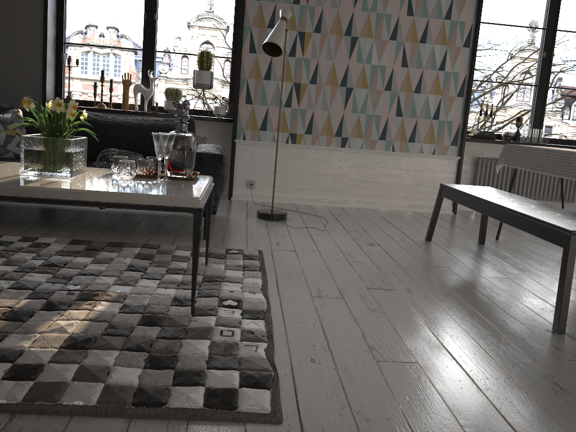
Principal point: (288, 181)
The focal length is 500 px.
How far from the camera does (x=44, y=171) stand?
7.16 feet

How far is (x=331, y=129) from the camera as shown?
4.95 m

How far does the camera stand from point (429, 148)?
16.6 feet

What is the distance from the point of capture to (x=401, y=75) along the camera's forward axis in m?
4.93

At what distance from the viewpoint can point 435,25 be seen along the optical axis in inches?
193

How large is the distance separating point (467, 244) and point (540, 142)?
2089 mm

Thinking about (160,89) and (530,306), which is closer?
(530,306)

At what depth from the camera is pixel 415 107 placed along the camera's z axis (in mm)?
4990

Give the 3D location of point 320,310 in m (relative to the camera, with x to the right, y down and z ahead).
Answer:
(0.15, 0.58, 2.25)

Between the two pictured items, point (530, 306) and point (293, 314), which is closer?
point (293, 314)

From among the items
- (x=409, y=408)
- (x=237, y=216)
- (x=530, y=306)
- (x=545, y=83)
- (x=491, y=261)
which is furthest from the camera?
(x=545, y=83)

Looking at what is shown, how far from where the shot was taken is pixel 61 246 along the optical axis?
286 cm

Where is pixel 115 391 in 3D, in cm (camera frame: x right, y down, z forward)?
(-50, 61, 145)

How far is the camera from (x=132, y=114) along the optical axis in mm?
4777

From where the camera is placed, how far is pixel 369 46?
4874 millimetres

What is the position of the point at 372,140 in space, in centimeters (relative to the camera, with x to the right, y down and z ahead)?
(85, -42, 500)

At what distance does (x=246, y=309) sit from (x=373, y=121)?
3237 millimetres

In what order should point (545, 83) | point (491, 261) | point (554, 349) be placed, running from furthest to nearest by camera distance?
point (545, 83), point (491, 261), point (554, 349)

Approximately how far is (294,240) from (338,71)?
208 cm

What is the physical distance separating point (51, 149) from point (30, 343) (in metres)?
0.85

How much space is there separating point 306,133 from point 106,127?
6.50 ft

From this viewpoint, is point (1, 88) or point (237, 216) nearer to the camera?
point (237, 216)

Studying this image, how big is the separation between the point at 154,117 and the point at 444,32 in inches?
119
